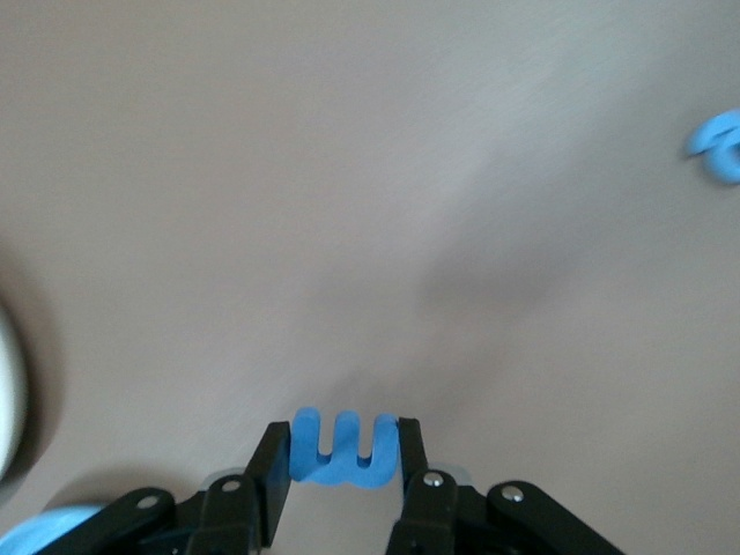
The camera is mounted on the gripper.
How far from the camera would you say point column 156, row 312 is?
Around 26.7 cm.

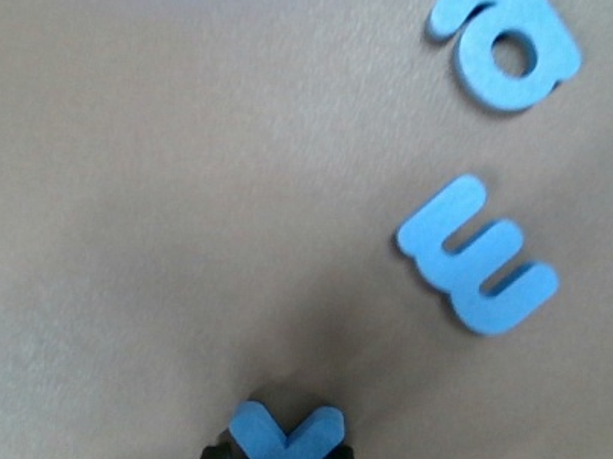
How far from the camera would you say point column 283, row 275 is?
Around 15.0 cm.

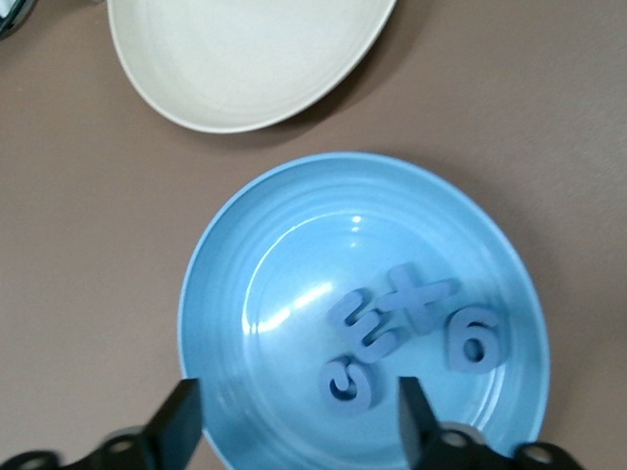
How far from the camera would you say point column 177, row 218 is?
Around 29.1 cm.

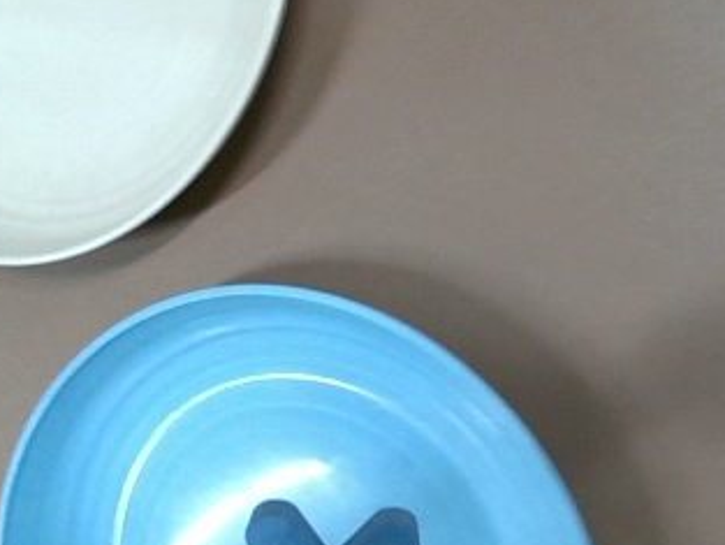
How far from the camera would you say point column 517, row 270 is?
Around 25.9 cm.

